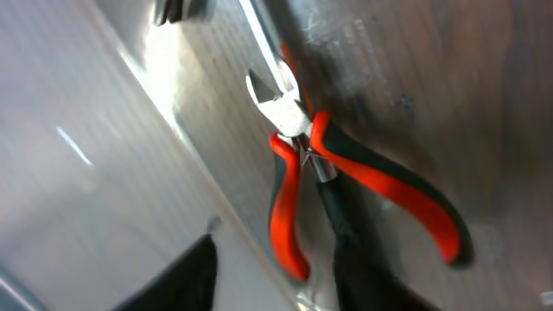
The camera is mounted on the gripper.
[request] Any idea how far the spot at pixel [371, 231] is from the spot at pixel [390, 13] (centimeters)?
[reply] 9.8
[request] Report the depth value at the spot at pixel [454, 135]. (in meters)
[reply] 0.110
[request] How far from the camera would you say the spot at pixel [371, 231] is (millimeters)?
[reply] 140
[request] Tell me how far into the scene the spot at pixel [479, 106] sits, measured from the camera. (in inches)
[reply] 4.1
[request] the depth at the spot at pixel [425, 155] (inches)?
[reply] 4.6
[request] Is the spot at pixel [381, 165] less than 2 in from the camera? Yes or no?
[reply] no
